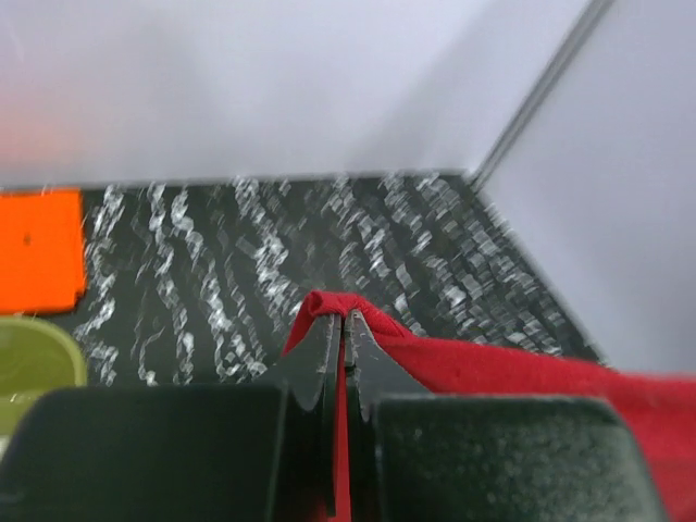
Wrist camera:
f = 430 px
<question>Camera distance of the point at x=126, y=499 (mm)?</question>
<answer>Close to 29 millimeters.</answer>
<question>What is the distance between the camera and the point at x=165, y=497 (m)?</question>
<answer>The camera is 0.029 meters from the point at x=165, y=497.</answer>
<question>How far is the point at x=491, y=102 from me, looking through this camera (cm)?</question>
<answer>The camera is 95.0 centimeters from the point at x=491, y=102.</answer>
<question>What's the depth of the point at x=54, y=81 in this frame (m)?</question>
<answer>0.581 meters from the camera.</answer>
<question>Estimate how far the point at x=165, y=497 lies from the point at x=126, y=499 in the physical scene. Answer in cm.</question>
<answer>It's about 0.3 centimeters.</answer>
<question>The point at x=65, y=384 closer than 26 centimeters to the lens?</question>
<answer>no</answer>
